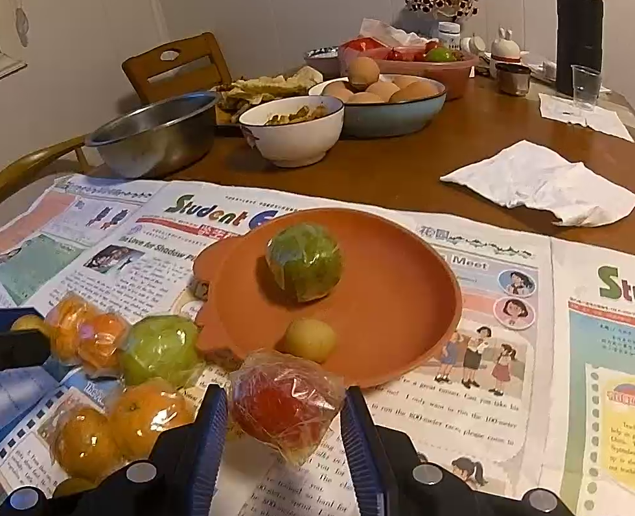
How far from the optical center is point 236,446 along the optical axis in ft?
0.561

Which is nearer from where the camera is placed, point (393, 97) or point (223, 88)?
point (393, 97)

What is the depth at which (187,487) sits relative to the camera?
0.069 metres

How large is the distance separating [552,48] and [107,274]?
3.932 feet

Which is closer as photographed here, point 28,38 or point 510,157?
point 510,157

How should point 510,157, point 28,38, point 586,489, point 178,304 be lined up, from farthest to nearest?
point 28,38
point 510,157
point 178,304
point 586,489

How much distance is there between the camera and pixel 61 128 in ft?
3.283

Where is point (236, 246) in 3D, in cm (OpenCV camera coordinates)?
(-5.4, -0.8, 26.3)

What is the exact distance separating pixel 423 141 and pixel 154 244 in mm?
322

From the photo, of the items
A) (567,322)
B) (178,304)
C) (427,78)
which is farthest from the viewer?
(427,78)

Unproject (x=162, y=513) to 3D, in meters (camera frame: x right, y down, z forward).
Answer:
(-0.030, 0.050, 0.062)

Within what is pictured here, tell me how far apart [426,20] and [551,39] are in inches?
14.61

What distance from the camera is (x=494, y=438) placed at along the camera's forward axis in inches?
6.28

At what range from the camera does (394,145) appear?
45.0cm

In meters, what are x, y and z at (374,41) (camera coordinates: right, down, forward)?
(0.116, -0.417, 0.678)

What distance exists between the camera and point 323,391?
4.44 inches

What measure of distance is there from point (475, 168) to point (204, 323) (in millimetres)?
308

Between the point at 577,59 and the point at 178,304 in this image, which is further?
the point at 577,59

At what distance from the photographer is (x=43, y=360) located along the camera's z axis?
5.92 inches

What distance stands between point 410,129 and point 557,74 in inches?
19.43

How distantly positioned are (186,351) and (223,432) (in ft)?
0.299

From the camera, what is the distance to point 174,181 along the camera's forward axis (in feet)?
1.375

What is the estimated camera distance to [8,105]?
81.3cm
